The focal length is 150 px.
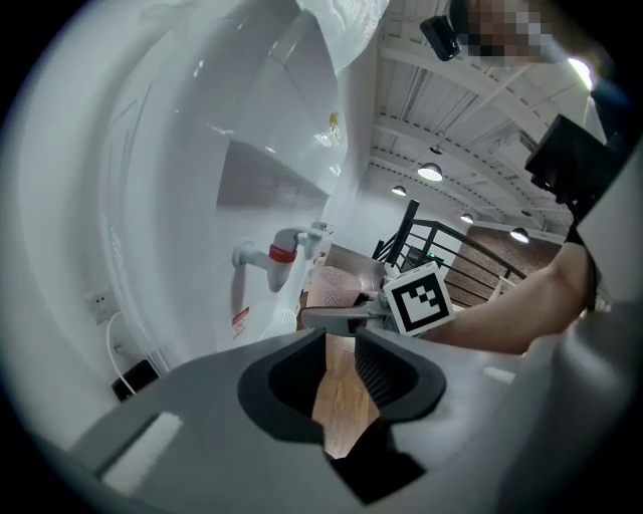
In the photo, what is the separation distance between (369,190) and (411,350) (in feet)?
18.353

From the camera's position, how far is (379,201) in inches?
192.99

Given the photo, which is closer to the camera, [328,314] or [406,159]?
[328,314]

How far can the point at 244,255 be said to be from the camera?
0.162 metres

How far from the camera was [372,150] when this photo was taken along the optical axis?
400.0 cm

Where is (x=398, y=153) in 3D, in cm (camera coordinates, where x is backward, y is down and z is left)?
(-371.5, -304.8, -223.5)

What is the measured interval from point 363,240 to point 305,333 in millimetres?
5269

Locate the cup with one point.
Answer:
(332, 286)

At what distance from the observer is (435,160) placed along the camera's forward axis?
3.101 metres

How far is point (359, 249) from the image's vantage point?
204.50 inches

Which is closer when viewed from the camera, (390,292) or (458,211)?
(390,292)

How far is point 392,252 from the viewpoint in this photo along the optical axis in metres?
2.657

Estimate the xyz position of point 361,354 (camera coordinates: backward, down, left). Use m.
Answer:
(-0.095, 0.071, -0.027)

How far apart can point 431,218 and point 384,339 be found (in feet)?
20.624

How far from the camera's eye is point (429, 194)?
461.6 cm

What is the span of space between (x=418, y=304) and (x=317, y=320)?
0.420 feet

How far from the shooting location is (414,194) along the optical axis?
4728 millimetres

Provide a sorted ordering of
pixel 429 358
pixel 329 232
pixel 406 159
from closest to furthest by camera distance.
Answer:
1. pixel 429 358
2. pixel 329 232
3. pixel 406 159
